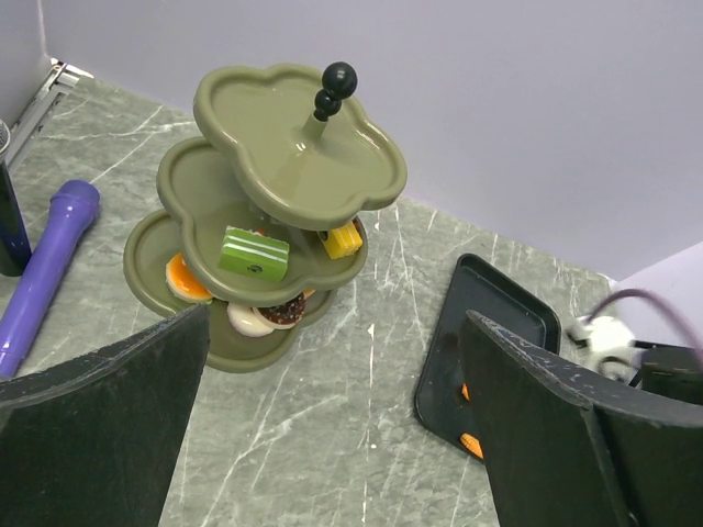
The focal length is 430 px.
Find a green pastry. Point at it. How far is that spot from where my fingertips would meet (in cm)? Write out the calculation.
Where the fingertips would meet: at (332, 317), depth ≈ 14.9 cm
Green pastry: at (254, 251), depth ≈ 41.7 cm
Forward = object depth − fingertip depth = 41.7 − 14.9 = 26.8 cm
Right of the fingertips ≈ -8.7 cm
Down from the fingertips ≈ -3.2 cm
Total distance = √(forward² + right² + down²) = √(26.8² + (-8.7)² + (-3.2)²) = 28.4 cm
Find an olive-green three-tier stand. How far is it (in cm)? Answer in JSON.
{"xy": [368, 165], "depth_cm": 42.4}
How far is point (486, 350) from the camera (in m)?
0.119
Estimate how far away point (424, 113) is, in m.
0.669
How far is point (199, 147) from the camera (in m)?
0.479
